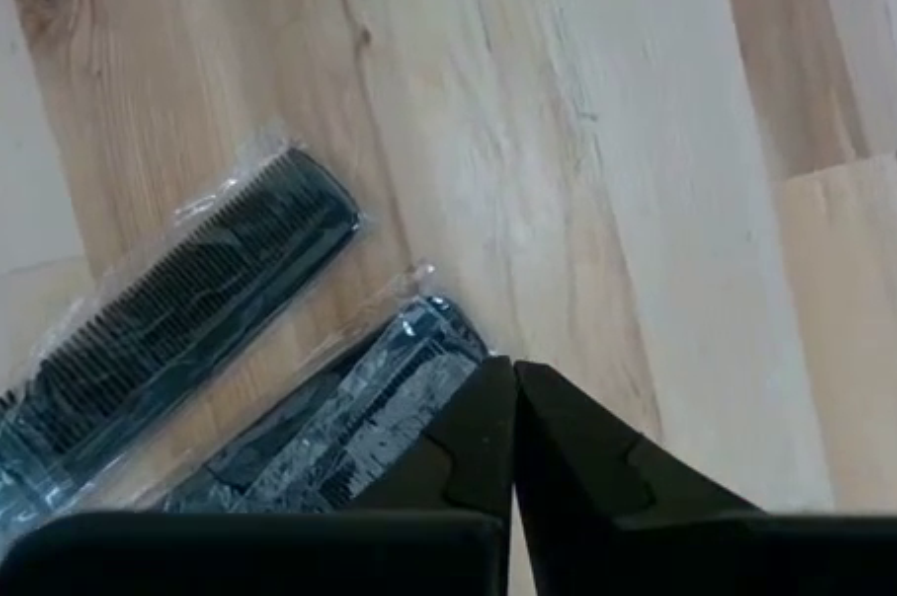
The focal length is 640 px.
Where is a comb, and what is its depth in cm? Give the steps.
Pixel: (30, 448)
Endpoints: (100, 311), (179, 404)
Apparent span = sqrt((179 - 100)^2 + (404 - 311)^2) = 122 px
Physical span ≈ 3.0 cm
Depth = focal length * physical span / apparent span = 640 * 3.0 / 122 = 15.7 cm
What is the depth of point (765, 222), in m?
0.173
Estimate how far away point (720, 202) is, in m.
0.171
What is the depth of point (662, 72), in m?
0.168
